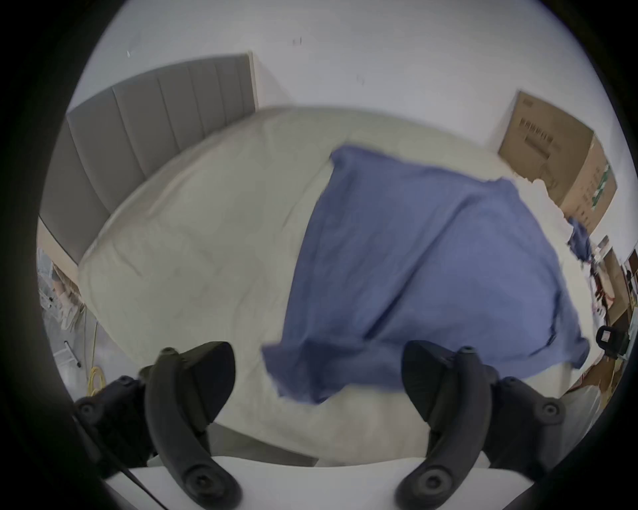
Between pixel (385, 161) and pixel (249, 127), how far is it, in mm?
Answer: 496 millimeters
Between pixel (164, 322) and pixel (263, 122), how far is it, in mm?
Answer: 703 millimeters
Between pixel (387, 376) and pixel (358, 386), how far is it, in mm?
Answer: 28 millimeters
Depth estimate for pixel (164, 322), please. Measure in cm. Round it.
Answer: 16 centimeters
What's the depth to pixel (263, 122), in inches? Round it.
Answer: 22 inches
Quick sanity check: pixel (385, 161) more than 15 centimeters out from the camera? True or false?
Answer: True
